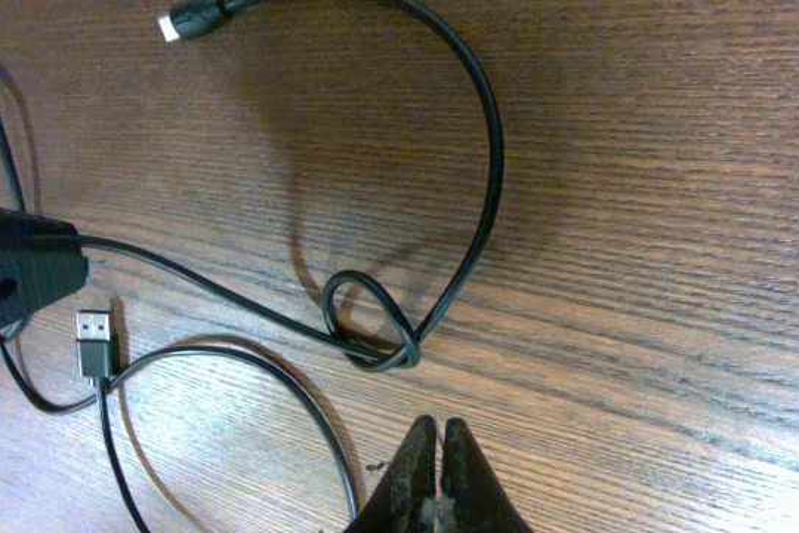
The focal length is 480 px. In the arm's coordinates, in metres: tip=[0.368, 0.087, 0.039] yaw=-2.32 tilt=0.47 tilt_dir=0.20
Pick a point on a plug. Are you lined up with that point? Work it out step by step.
Plug: pixel (98, 342)
Where the gripper would land: (507, 361)
Error right in the picture ≈ -0.181 m
Error up in the picture ≈ -0.017 m, ignoring height (the point only appears above the landing spot because of the viewpoint)
Picture right, in the arm's axes = (cos(yaw), sin(yaw)) = (cos(-2.32), sin(-2.32)) = (-0.681, -0.732)
Picture up, in the arm's axes = (-sin(yaw), cos(yaw)) = (0.732, -0.681)
Move = error right × picture right + error up × picture up = -0.181 × (-0.681, -0.732) + (-0.017) × (0.732, -0.681) = (0.111, 0.144) m
New position = tip + move = (0.368, 0.087) + (0.111, 0.144) = (0.479, 0.231) m
Distance to move = √(0.111² + 0.144²) = 0.182 m
Lined up (within 0.02 m)? 0.182 ≥ 0.02, so no
